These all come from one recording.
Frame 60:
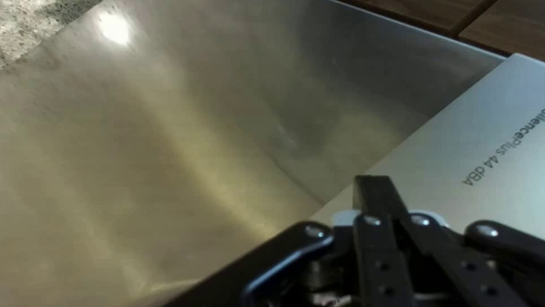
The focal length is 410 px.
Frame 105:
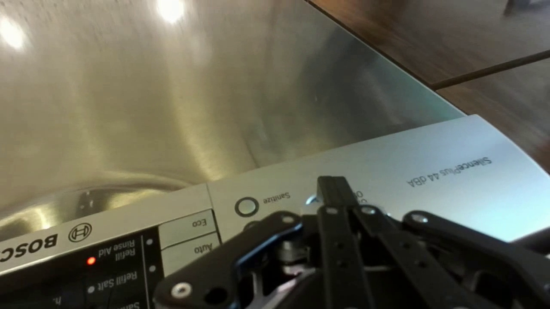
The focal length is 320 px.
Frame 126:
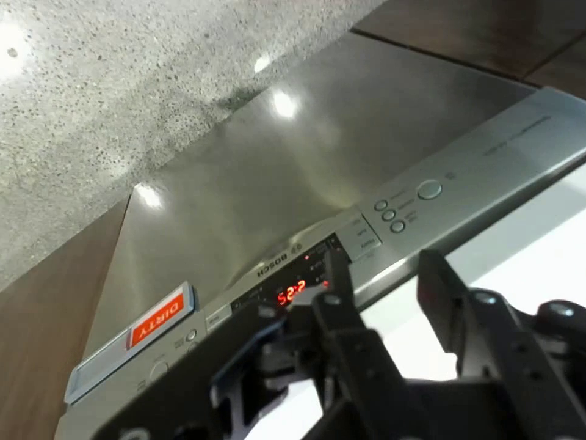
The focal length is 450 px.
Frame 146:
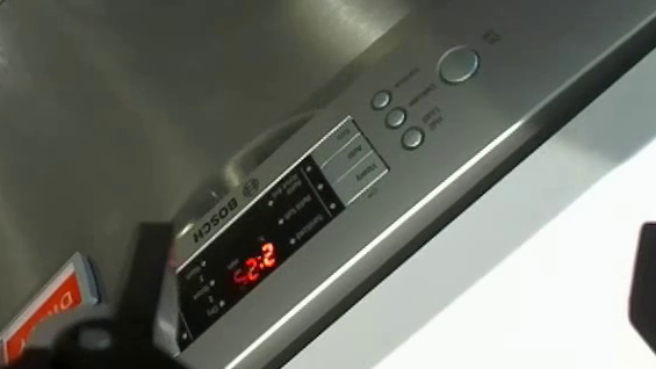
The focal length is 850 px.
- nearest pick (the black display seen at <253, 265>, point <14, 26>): The black display seen at <253, 265>
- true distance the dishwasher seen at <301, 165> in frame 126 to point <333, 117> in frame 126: 108 millimeters
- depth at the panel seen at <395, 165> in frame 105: 198 millimeters
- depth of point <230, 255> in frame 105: 100 millimeters
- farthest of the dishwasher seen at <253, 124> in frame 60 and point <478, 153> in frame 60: The dishwasher seen at <253, 124> in frame 60
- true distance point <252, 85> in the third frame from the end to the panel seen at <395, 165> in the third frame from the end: 162 millimeters
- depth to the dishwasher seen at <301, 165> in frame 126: 603 millimeters
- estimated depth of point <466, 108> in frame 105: 262 millimeters
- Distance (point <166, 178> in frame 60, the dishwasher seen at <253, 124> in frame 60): 78 millimeters
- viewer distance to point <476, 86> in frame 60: 230 millimeters
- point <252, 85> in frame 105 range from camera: 303 millimeters
